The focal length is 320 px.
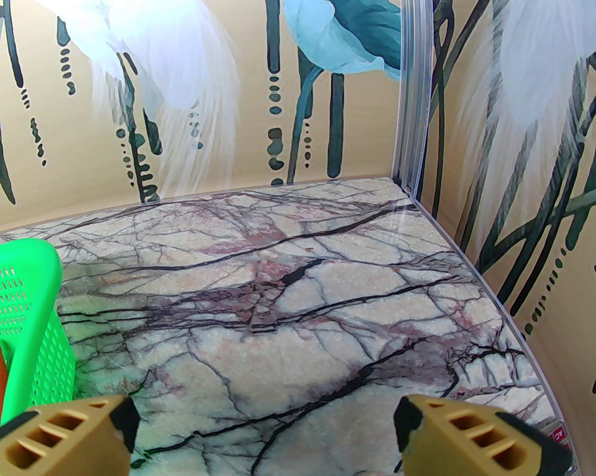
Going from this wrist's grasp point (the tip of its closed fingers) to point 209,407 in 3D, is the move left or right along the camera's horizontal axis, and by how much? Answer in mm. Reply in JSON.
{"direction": "left", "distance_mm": 42}

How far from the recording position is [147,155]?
0.408m

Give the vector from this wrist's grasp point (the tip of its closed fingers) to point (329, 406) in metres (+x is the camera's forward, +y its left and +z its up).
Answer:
(0.093, -0.038, -0.061)

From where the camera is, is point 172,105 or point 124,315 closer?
point 124,315

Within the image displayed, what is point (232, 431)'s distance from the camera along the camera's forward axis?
0.172m

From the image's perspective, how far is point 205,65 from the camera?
13.73 inches

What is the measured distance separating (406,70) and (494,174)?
20.3 cm

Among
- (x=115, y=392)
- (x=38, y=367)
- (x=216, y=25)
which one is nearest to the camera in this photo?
(x=38, y=367)

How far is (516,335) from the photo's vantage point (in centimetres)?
19.9

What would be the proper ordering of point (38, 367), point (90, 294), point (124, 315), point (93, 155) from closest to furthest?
point (38, 367), point (124, 315), point (90, 294), point (93, 155)

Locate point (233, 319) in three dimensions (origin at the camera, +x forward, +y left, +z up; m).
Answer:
(0.249, 0.029, -0.063)

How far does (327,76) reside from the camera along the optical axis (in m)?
0.377

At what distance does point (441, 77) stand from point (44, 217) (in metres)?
0.656

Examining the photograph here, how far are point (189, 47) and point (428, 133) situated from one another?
35.9 cm

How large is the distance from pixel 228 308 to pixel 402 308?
14.8 cm

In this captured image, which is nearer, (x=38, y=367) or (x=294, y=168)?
(x=38, y=367)

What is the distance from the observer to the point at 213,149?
16.55 inches

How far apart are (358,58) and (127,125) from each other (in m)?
0.334

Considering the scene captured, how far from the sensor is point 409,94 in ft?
1.275

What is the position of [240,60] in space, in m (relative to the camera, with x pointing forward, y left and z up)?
(0.352, 0.037, 0.233)

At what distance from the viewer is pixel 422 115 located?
0.394 m

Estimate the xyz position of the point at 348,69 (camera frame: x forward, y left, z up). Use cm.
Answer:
(37.4, -11.0, 23.8)

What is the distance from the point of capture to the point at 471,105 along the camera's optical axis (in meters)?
0.292

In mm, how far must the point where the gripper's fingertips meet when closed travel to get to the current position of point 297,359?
132

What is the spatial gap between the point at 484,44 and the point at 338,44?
7.91 inches

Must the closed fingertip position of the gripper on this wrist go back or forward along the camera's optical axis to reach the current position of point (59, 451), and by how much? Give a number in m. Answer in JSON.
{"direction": "back", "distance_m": 0.044}

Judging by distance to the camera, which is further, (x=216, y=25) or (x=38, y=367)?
(x=216, y=25)
